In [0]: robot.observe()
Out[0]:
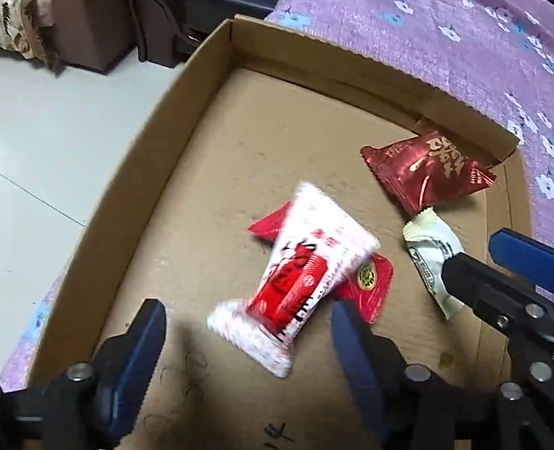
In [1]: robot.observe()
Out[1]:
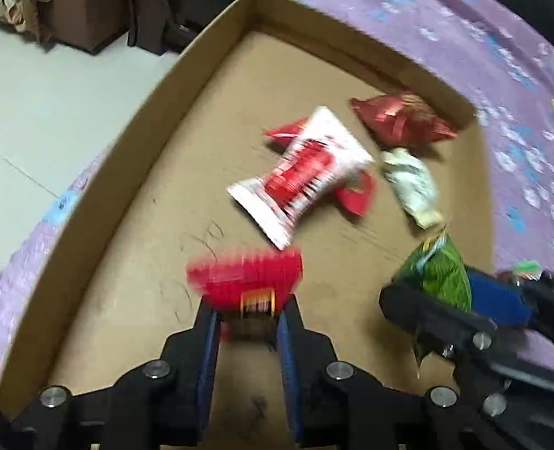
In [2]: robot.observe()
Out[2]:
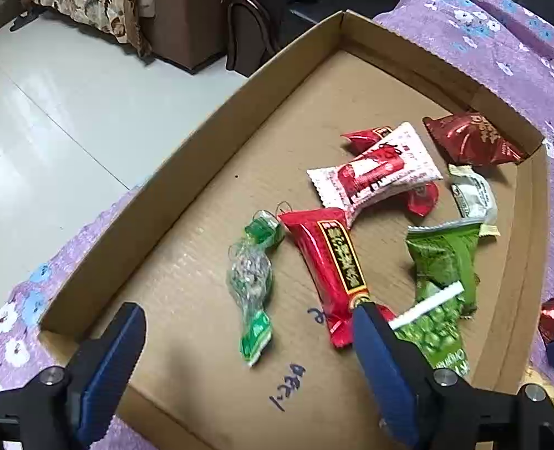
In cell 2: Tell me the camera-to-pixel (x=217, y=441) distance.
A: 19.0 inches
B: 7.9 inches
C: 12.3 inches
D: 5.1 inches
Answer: D
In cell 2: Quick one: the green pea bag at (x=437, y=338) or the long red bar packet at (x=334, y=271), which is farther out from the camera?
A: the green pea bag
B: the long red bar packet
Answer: B
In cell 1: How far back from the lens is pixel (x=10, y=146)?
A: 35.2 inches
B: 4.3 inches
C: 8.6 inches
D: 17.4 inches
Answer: A
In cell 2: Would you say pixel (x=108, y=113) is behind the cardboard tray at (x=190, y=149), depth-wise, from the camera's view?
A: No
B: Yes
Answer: B
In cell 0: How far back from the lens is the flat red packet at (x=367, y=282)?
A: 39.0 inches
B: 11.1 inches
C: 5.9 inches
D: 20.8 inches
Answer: C
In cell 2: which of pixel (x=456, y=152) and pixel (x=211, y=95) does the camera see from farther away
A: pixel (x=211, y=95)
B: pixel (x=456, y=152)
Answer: A
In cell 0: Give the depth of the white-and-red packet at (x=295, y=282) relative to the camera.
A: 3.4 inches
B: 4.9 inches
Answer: B
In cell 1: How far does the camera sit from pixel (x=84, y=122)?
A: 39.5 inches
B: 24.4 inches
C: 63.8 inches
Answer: A
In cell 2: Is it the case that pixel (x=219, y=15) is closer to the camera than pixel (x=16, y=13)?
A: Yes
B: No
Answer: A
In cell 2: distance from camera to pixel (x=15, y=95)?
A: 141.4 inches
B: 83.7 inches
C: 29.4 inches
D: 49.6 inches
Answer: D
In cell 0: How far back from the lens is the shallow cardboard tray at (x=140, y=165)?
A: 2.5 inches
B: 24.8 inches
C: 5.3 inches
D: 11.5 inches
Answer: C
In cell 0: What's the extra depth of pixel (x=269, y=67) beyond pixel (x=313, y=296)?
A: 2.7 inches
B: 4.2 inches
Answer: A
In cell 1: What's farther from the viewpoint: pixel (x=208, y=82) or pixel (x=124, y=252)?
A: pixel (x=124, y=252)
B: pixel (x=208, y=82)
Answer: B
